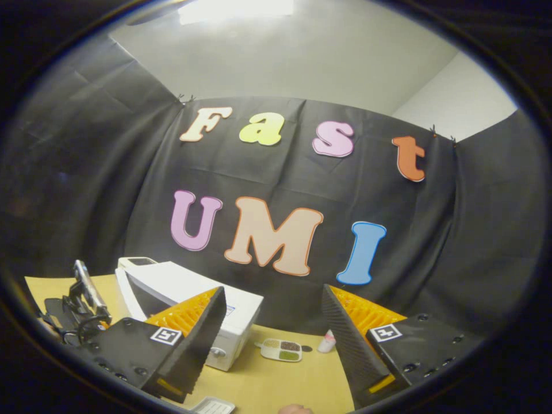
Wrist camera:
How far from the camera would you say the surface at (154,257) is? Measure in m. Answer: It's about 0.798m away.
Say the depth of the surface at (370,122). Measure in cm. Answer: The depth is 77.1cm.
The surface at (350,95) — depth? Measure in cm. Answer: It's about 154.8cm away.
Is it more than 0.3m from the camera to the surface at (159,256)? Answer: Yes
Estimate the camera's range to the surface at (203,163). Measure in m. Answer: The surface at (203,163) sits about 0.866m away.
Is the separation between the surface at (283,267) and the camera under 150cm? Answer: Yes
